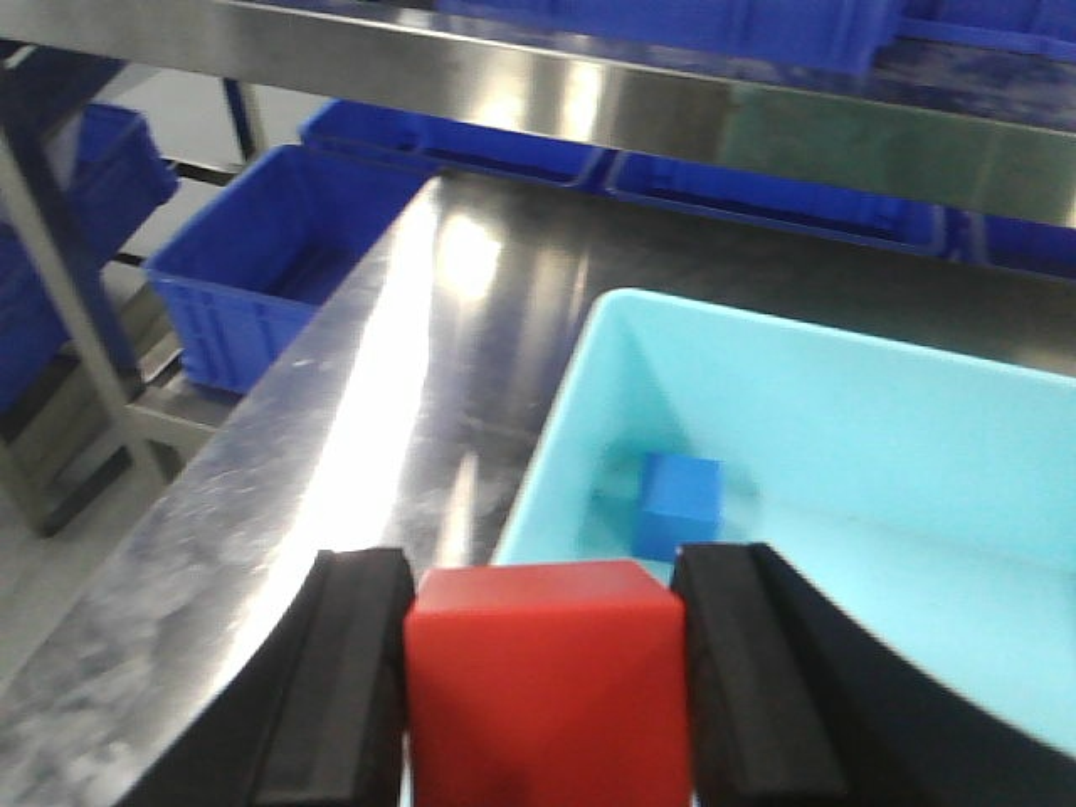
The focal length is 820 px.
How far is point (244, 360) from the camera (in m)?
0.959
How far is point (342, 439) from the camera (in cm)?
42.1
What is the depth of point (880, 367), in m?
0.339
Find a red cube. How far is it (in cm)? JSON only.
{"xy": [547, 690], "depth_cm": 9.9}
